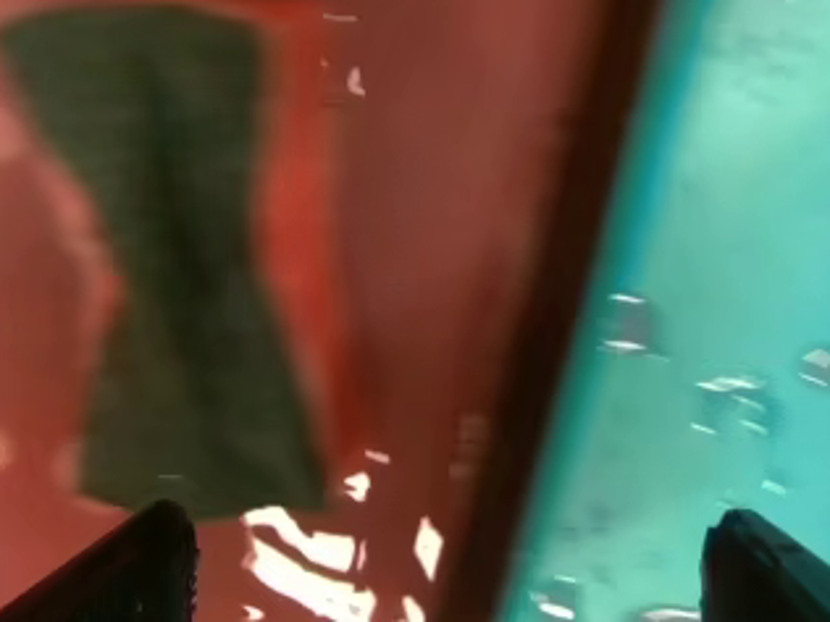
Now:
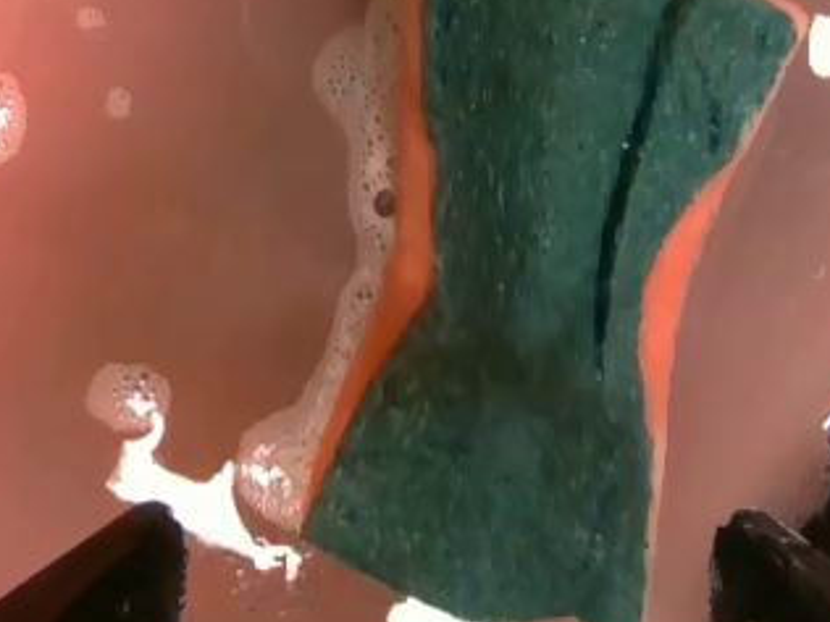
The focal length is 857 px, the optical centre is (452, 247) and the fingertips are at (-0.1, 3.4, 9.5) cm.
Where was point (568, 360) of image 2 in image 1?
[194, 316]
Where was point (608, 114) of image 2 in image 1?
[132, 133]
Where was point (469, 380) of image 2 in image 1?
[133, 349]
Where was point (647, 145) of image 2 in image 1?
[174, 147]
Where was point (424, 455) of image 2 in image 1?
[122, 412]
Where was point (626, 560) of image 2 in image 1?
[292, 452]
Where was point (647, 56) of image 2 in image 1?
[133, 87]
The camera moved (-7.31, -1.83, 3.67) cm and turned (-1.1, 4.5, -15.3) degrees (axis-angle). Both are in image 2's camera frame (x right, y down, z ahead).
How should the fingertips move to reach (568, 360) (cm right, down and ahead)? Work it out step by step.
Same point in image 1: (194, 316)
Lens distortion: small
Without the rotation = (194, 316) rotated by (1.1, -4.5, 15.3) degrees = (112, 220)
Disparity in x = 112 - 568 = -456 px
Pixels from centre = 112 - 452 = -340 px
Depth = (focal length * move right - pixels from centre * move ahead) / disparity = (857 * (-7.31) - (-340) * 3.67) / (-456) = (-6264.67 - (-1247.8)) / (-456) = -5016.87 / (-456) = 11.0 cm
Right of the camera = (x - centre x) * depth / focal length = (568 - 452) * 11.0 / 857 = 1.5 cm
Down from the camera = (y - centre y) * depth / focal length = (360 - 247) * 11.0 / 857 = 1.5 cm
Offset = (right, down, depth) - fingertips = (1.5, 1.5, 11.0) - (-0.1, 3.4, 9.5) = (1.6, -1.9, 1.5) cm
Between the fingers? no
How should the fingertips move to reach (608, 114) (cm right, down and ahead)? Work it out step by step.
Same point in image 1: (132, 133)
Lens distortion: small
Without the rotation = (132, 133) rotated by (1.1, -4.5, 15.3) degrees = (98, 20)
Disparity in x = 98 - 608 = -510 px
Pixels from centre = 98 - 452 = -354 px
Depth = (focal length * move right - pixels from centre * move ahead) / disparity = (857 * (-7.31) - (-354) * 3.67) / (-510) = (-6264.67 - (-1299.18)) / (-510) = -4965.49 / (-510) = 9.7 cm
Right of the camera = (x - centre x) * depth / focal length = (608 - 452) * 9.7 / 857 = 1.8 cm
Down from the camera = (y - centre y) * depth / focal length = (114 - 247) * 9.7 / 857 = -1.5 cm
Offset = (right, down, depth) - fingertips = (1.8, -1.5, 9.7) - (-0.1, 3.4, 9.5) = (1.9, -4.9, 0.2) cm
Between the fingers? no
